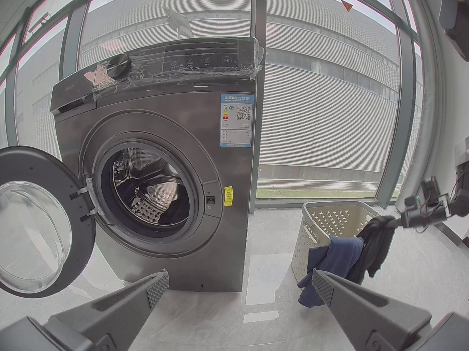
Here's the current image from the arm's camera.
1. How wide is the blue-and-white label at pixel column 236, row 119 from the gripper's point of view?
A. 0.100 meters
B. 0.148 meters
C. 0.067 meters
C.
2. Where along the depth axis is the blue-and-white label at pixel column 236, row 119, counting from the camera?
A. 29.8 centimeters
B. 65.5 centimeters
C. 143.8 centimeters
A.
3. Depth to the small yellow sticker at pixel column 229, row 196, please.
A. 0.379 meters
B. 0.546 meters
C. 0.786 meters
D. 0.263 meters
A.
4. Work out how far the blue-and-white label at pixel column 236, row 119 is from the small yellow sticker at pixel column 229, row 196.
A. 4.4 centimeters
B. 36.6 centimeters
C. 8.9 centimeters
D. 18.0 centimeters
D.
